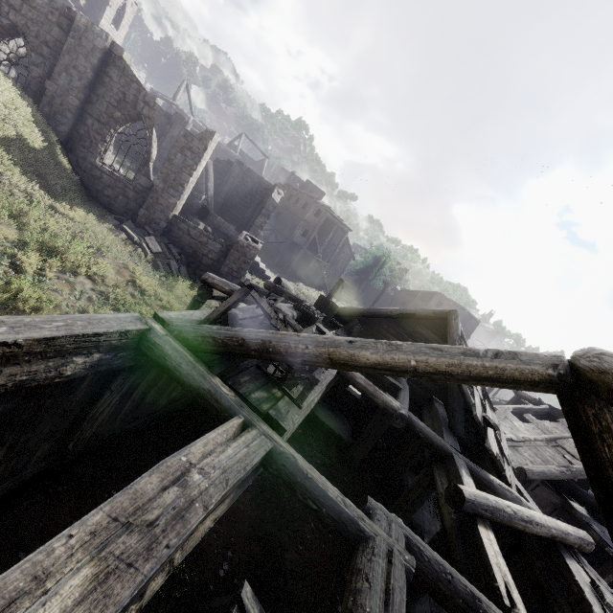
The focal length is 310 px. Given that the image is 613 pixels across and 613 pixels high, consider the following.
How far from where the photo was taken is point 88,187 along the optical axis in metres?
15.0

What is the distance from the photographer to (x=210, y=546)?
6156 millimetres

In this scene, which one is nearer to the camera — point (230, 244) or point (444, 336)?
point (444, 336)

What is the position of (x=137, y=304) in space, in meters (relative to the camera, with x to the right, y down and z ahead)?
(-5.96, -0.08, 10.80)

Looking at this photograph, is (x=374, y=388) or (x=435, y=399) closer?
(x=374, y=388)

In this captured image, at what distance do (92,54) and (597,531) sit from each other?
29246 millimetres

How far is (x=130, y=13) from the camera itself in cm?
3591

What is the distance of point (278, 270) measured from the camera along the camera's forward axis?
122 feet

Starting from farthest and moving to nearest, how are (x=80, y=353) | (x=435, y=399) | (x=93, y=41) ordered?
(x=93, y=41), (x=435, y=399), (x=80, y=353)

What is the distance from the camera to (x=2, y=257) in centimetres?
816

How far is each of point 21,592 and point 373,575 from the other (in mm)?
2994

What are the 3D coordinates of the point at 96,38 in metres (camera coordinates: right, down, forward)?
(-8.92, -11.35, 13.00)

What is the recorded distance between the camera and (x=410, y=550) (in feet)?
13.0

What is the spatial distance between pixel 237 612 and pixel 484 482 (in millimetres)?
6406

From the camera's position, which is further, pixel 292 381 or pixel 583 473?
pixel 583 473

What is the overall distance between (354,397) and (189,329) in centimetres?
1020

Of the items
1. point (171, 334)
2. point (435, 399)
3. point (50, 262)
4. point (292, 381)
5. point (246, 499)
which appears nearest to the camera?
point (171, 334)

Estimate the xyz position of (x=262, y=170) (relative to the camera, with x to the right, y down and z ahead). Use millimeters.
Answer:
(-6563, -20554, 46156)

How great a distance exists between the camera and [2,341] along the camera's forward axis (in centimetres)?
288

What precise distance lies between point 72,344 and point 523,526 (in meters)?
8.55

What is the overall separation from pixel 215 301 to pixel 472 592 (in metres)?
14.7

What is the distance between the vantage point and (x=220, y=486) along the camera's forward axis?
302cm

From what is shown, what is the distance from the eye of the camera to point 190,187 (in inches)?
629
